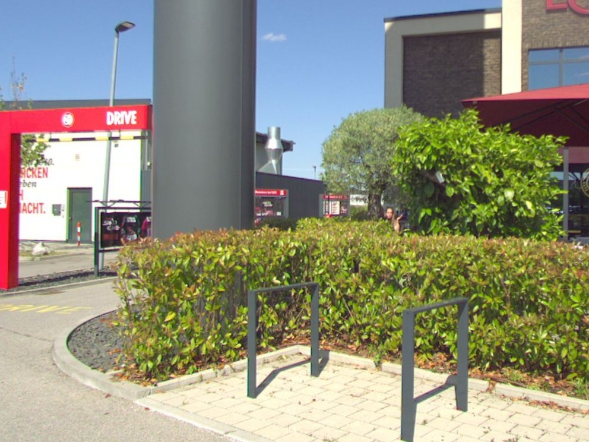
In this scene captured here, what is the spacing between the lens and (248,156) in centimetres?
699

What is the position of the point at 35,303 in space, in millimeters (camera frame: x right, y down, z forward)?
(-4217, 1308, 10280)

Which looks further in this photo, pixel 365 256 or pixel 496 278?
pixel 365 256

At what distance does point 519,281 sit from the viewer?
4.78 meters

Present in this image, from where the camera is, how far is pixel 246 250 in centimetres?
546

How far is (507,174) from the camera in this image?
6.06m

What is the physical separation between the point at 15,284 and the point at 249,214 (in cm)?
675

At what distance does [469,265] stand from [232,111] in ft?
10.7

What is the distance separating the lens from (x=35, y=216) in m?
26.8

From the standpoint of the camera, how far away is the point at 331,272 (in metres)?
5.84

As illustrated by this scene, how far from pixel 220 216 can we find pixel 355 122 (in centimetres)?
418

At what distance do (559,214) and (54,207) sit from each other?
2418 centimetres

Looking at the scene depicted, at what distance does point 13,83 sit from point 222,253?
18.3m

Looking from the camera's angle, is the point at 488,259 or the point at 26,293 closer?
the point at 488,259

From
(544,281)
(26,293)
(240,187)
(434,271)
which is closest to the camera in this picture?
(544,281)

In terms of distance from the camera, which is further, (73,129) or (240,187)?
(73,129)

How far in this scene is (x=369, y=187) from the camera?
10337 mm

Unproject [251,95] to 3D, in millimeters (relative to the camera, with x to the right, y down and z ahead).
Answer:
(-486, -1428, 6991)

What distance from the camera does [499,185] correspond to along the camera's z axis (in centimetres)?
570

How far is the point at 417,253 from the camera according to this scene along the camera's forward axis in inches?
206

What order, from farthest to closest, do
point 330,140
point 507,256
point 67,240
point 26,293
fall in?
point 67,240
point 26,293
point 330,140
point 507,256

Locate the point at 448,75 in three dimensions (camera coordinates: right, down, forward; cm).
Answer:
(461, -422, 1712)

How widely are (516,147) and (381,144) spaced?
12.1 feet
